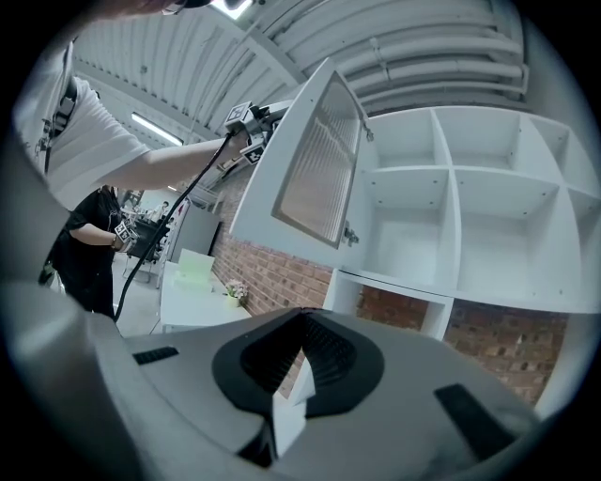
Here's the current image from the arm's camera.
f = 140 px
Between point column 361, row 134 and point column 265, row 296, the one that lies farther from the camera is point column 265, row 296.
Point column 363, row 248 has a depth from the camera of 50.5 centimeters.
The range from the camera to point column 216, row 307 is 87.2 centimeters.
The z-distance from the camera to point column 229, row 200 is 215.8 centimeters.
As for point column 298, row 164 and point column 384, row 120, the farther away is point column 384, row 120.
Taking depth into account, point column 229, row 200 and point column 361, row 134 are 224.5 centimeters apart.
